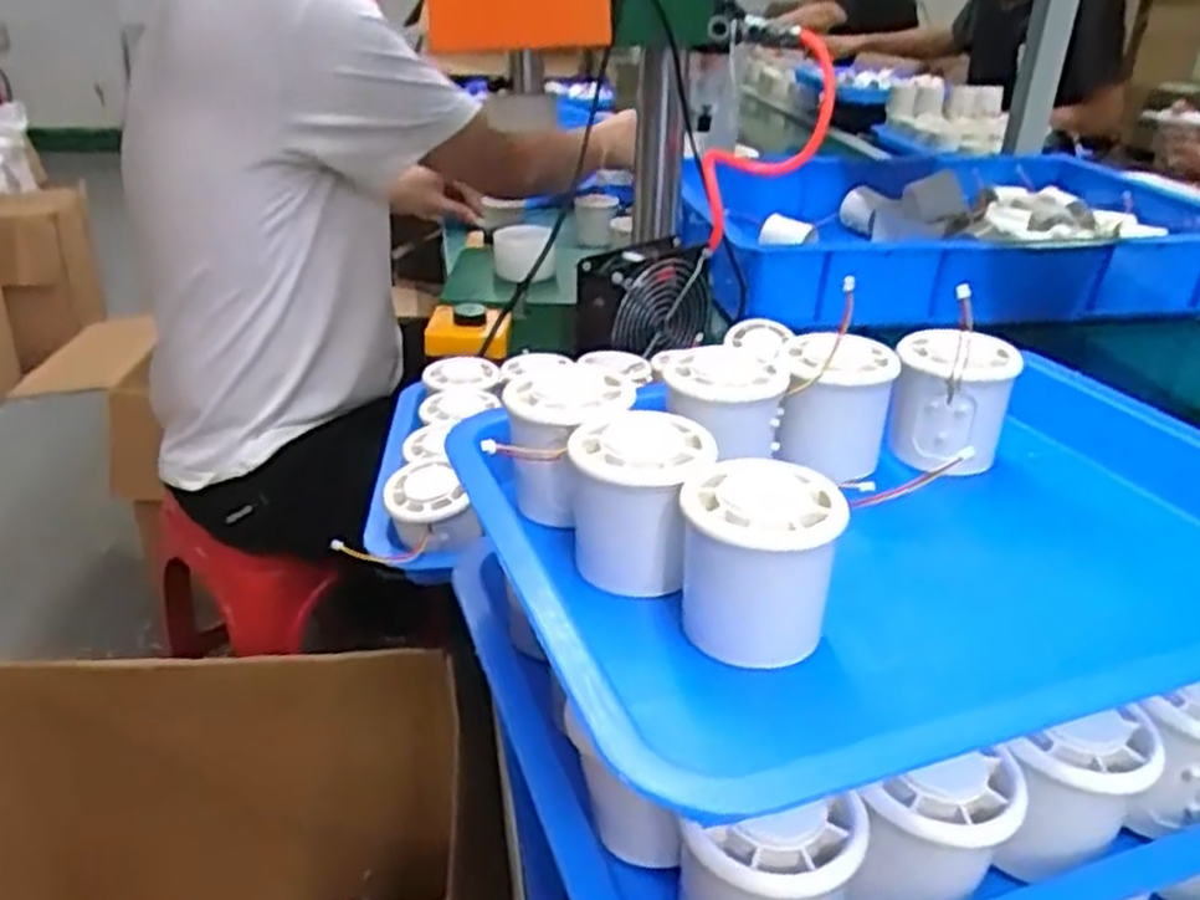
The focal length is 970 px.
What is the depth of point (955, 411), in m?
0.456
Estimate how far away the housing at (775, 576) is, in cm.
35.7
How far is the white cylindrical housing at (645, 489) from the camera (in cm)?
39.3
